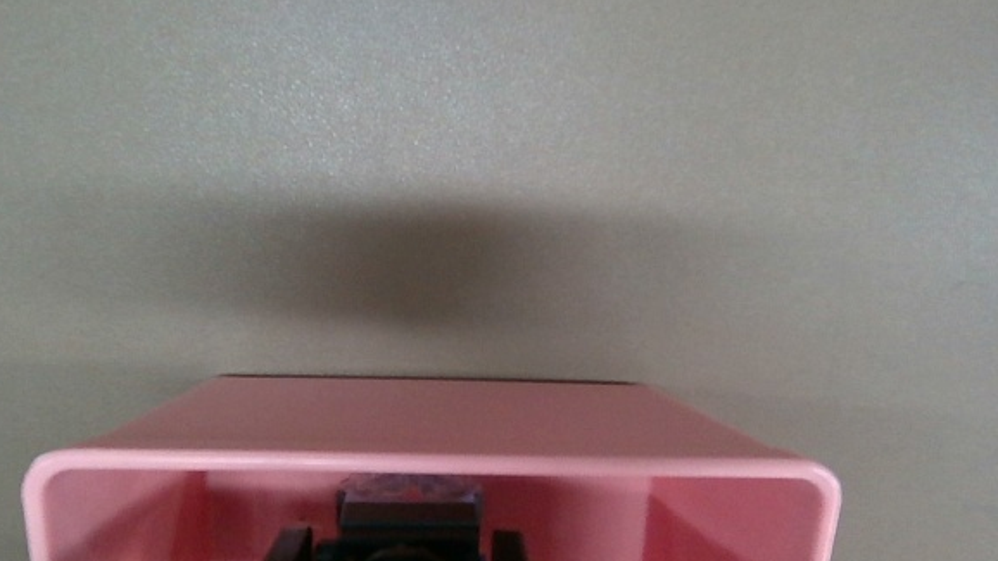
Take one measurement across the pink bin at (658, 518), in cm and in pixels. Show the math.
Actual size ≈ 14.4 cm
Edges: (26, 477), (830, 557)
Size in the image = √((830 - 26)² + (557 - 477)²) = 808 px
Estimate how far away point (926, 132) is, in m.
0.181
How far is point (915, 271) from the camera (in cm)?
18.9
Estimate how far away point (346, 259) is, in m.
0.179
